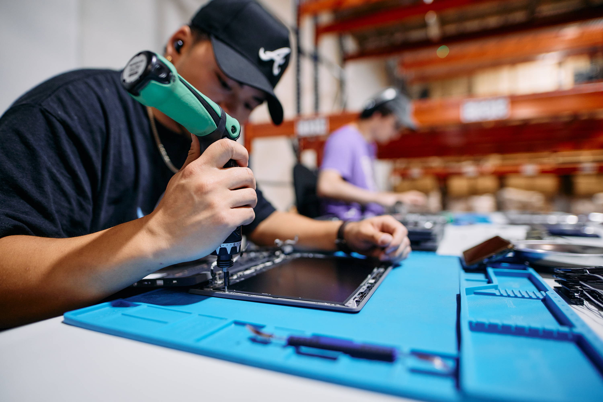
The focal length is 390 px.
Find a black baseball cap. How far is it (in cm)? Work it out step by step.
Pixel: (392, 106)
Endpoints: (369, 99), (412, 114)
Size in pixels = sqrt((412 - 369)**2 + (114 - 99)**2) = 46 px
Physical size ~ 20.1 cm
Depth = focal length * physical size / size in pixels = 390 * 20.1 / 46 = 170.4 cm
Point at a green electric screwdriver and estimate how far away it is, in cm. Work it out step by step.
Pixel: (188, 114)
Endpoints: (148, 50), (226, 291)
Size in pixels = sqrt((226 - 148)**2 + (291 - 50)**2) = 253 px
Physical size ~ 31.1 cm
Depth = focal length * physical size / size in pixels = 390 * 31.1 / 253 = 47.9 cm
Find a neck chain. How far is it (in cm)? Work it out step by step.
Pixel: (159, 142)
Endpoints: (146, 106), (174, 173)
Size in pixels = sqrt((174 - 146)**2 + (173 - 106)**2) = 73 px
Physical size ~ 14.9 cm
Depth = focal length * physical size / size in pixels = 390 * 14.9 / 73 = 79.6 cm
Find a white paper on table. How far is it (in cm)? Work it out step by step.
Pixel: (477, 235)
Endpoints: (439, 243), (529, 227)
Size in pixels = sqrt((529 - 439)**2 + (243 - 227)**2) = 91 px
Physical size ~ 25.8 cm
Depth = focal length * physical size / size in pixels = 390 * 25.8 / 91 = 110.6 cm
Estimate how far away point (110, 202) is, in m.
0.724
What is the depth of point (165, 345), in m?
0.448
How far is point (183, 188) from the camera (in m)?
0.523
